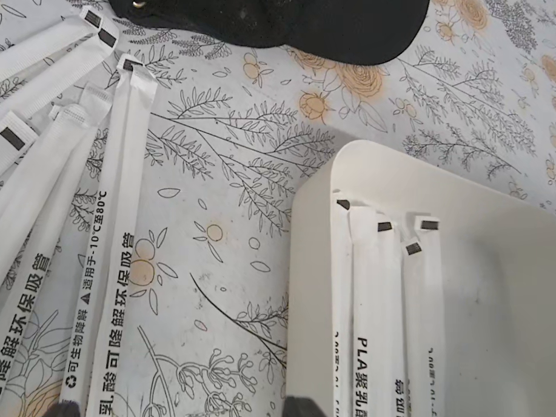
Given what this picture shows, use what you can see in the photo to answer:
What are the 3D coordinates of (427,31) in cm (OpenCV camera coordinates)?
(11.0, -13.0, 35.2)

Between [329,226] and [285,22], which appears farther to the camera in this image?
[285,22]

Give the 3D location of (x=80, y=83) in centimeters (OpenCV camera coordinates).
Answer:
(-9.2, -5.5, 17.4)

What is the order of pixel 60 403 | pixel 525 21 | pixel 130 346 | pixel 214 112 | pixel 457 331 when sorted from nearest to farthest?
1. pixel 60 403
2. pixel 130 346
3. pixel 214 112
4. pixel 457 331
5. pixel 525 21

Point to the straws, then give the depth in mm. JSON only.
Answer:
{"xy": [110, 228], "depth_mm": 166}

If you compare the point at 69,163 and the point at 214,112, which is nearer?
the point at 69,163

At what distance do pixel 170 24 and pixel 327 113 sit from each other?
0.11 metres

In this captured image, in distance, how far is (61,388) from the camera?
0.14m

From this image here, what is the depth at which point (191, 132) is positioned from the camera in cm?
20.4

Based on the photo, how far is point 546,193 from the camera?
378mm

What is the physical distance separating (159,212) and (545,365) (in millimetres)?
242

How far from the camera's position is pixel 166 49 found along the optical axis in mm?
207

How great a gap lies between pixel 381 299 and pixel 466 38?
0.816ft

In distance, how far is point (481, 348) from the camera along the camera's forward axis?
27.8cm

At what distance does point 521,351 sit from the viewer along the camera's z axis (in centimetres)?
29.7

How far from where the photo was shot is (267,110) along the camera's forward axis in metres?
0.24

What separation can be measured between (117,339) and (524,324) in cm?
25.2

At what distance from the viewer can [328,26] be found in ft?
0.85
